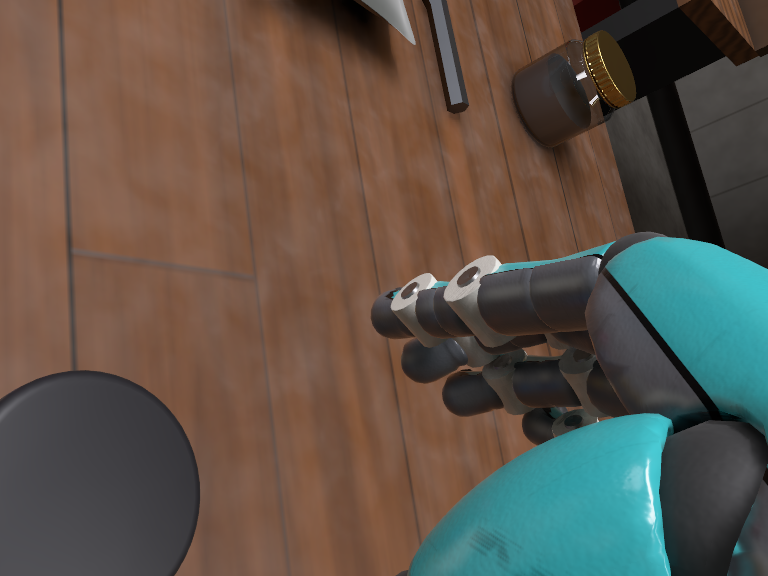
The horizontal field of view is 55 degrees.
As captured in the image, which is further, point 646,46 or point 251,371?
point 646,46

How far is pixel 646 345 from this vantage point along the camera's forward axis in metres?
0.07

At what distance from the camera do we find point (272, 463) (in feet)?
1.43

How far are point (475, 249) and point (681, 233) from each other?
3635 mm

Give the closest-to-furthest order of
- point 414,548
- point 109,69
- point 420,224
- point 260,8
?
point 109,69, point 414,548, point 260,8, point 420,224

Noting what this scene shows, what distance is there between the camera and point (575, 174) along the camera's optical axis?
911mm

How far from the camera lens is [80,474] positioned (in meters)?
0.22

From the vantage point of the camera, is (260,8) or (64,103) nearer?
(64,103)

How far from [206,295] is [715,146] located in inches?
163.85

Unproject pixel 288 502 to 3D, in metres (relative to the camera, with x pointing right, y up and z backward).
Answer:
(-0.057, -0.127, -0.435)

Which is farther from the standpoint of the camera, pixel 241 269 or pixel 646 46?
pixel 646 46

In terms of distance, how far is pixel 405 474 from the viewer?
51.7cm

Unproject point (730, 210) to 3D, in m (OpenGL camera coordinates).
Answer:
(1.866, 0.417, -3.950)

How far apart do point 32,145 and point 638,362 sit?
1.267ft

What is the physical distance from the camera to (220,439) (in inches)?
16.29

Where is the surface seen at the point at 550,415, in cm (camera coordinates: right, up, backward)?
(3.1, -2.3, -13.5)

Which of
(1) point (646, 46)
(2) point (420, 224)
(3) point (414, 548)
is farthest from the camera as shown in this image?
(1) point (646, 46)

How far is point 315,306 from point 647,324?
1.435 ft

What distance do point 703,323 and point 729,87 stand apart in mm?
4511

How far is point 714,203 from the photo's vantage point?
4011 mm

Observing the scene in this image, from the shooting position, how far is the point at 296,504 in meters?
0.44

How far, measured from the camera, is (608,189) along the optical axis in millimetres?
979

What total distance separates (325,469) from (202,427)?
0.09m
